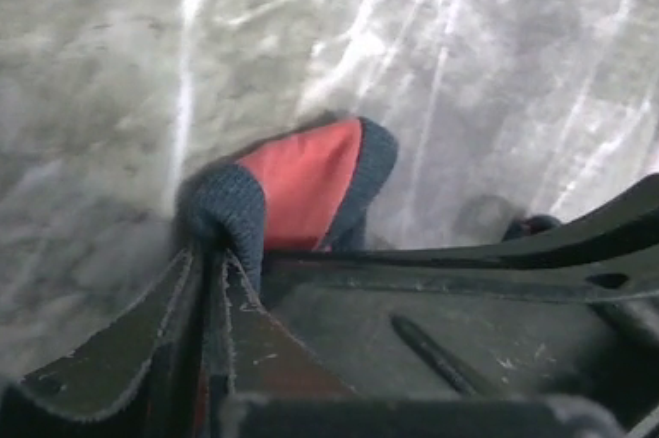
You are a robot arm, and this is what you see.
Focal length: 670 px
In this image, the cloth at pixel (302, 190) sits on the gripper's right.
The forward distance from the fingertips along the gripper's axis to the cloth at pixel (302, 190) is 0.027 m.
